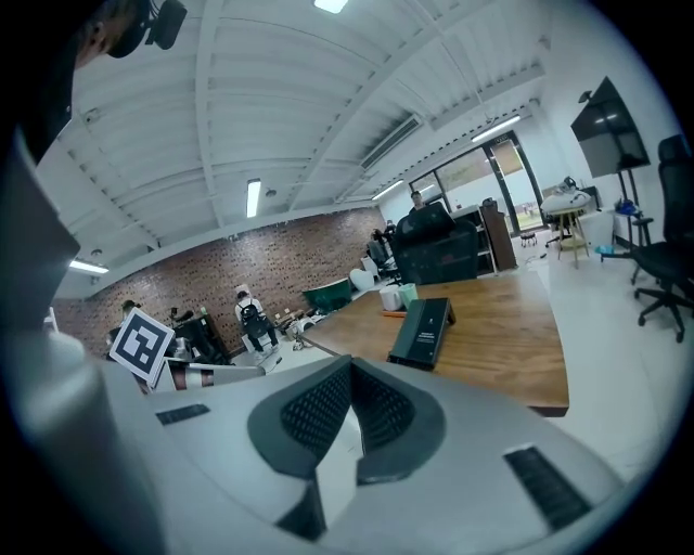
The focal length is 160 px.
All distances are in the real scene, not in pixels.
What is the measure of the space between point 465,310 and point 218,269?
3808mm

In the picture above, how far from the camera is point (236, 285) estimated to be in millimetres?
2957

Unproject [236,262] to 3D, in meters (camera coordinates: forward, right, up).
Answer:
(3.010, -2.319, 0.267)

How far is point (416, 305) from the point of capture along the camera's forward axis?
0.451m

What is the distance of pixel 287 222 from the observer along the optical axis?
3770 mm

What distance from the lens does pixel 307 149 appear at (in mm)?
2091

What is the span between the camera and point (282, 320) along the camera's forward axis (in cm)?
304.4

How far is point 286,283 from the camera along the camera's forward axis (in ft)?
11.668

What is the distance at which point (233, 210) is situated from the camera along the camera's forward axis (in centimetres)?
278.9

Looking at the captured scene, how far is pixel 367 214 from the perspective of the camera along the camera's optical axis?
5.221 meters

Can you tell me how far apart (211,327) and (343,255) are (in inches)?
138.27

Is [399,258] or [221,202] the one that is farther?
[221,202]

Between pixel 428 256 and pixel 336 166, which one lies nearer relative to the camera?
pixel 428 256

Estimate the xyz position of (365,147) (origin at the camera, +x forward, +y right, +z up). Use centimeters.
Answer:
(254.0, 31.2, 233.4)

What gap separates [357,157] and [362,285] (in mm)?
2920

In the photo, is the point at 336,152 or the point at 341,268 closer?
the point at 336,152

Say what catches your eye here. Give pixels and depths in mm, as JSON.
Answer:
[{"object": "telephone", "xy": [422, 332], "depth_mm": 369}]

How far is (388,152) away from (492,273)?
2426 mm
